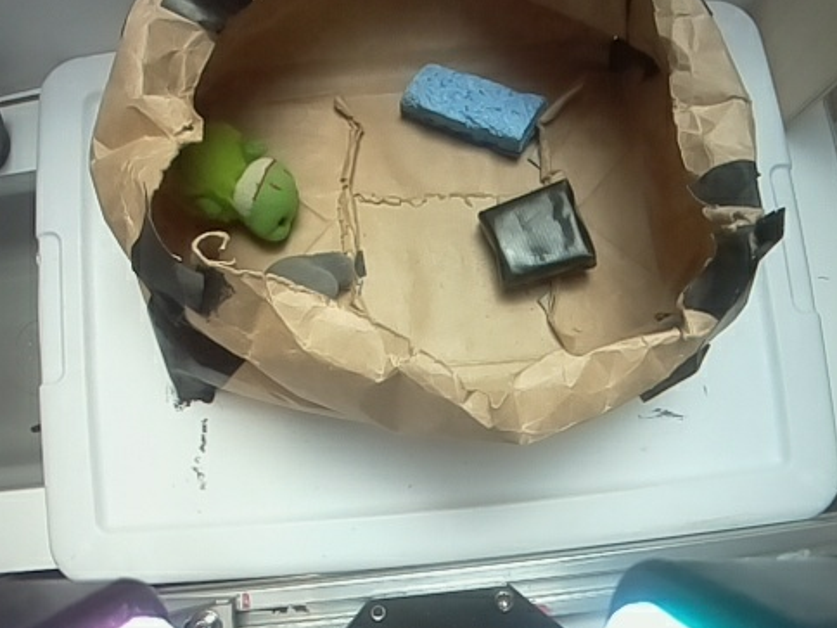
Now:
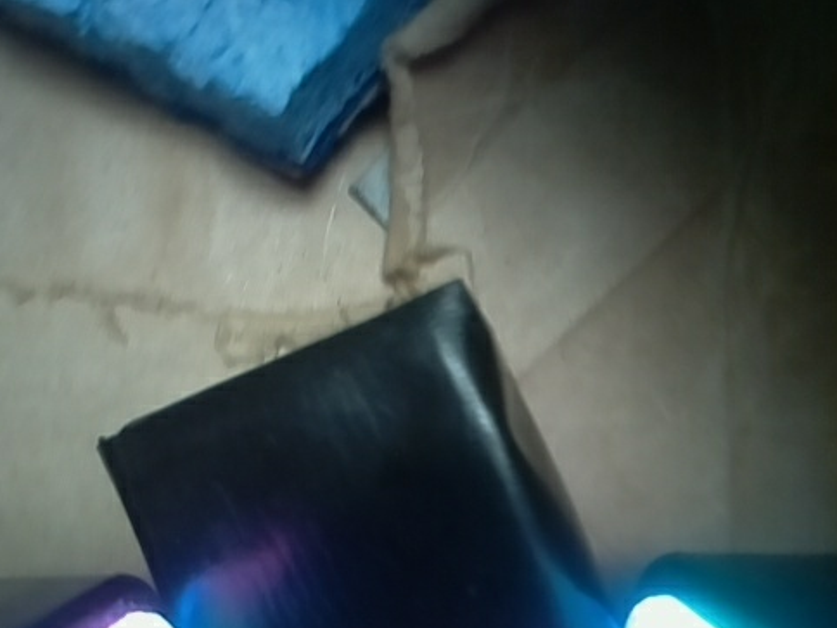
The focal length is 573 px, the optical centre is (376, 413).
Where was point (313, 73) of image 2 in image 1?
[523, 129]
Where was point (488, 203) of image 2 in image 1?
[566, 157]
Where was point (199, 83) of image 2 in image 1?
[496, 135]
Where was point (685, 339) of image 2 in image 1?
[629, 186]
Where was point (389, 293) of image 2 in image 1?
[542, 185]
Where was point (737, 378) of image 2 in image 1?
[646, 194]
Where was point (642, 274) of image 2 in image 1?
[613, 170]
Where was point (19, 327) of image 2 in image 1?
[443, 205]
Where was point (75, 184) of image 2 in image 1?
[451, 166]
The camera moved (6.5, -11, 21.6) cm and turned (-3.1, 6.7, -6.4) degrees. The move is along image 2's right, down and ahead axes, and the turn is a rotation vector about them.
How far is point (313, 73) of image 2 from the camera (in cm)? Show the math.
Same point in image 1: (523, 129)
Lens distortion: too large to triangulate
Depth: about 6.5 cm
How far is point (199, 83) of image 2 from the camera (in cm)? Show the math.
Same point in image 1: (496, 135)
Lens distortion: too large to triangulate
Depth: about 6.5 cm
